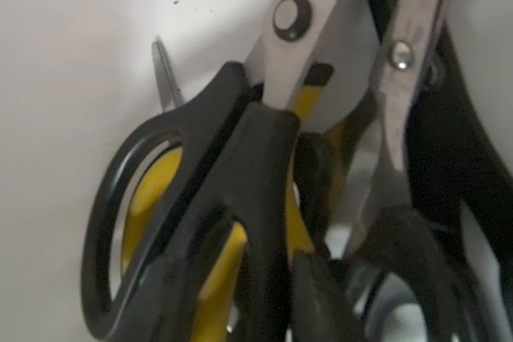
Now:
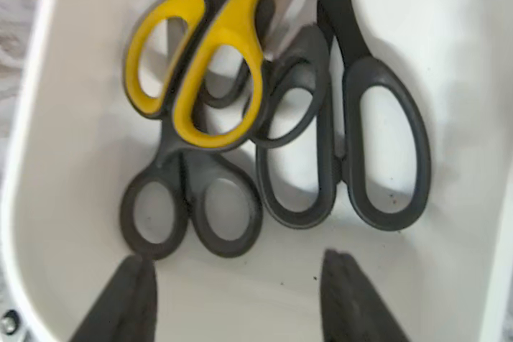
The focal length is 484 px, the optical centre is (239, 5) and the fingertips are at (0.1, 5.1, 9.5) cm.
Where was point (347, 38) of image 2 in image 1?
[489, 201]
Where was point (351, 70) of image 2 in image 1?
out of view
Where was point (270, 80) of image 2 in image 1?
[346, 291]
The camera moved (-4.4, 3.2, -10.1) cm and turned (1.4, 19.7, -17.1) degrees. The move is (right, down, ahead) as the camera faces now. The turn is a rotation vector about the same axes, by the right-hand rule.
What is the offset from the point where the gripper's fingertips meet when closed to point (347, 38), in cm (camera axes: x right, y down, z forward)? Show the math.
Same point in image 1: (489, 201)
Lens distortion: small
Corrected for the turn = (489, 201) rotated by (-1.4, -19.7, 17.1) degrees = (245, 234)
Parallax in y = 234 - 38 = 196 px
Pixels from centre = 234 - 5 = 229 px
Depth = (focal length · move down - pixels from centre · move ahead) / parallax = (484 · 3.2 - 229 · (-10.1)) / 196 = (1548.8 - (-2312.9)) / 196 = 3861.7 / 196 = 19.7 cm
Right of the camera = (x - centre x) · depth / focal length = (347 - 239) · 19.7 / 484 = 4.4 cm
Down from the camera = (y - centre y) · depth / focal length = (38 - 5) · 19.7 / 484 = 1.3 cm
Offset = (right, down, depth) - fingertips = (4.4, 1.3, 19.7) - (0.1, 5.1, 9.5) = (4.3, -3.8, 10.2) cm
If I closed now, would that point be between the fingertips? no
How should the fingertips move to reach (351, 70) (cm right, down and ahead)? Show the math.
Same point in image 1: out of view, so can't triangulate
Estimated depth ≈ 19.8 cm
Right of the camera ≈ 4.6 cm
Down from the camera ≈ 2.5 cm
Offset = (right, down, depth) - fingertips = (4.6, 2.5, 19.8) - (0.1, 5.1, 9.5) = (4.5, -2.6, 10.3) cm
If I closed now, would that point be between the fingertips? no
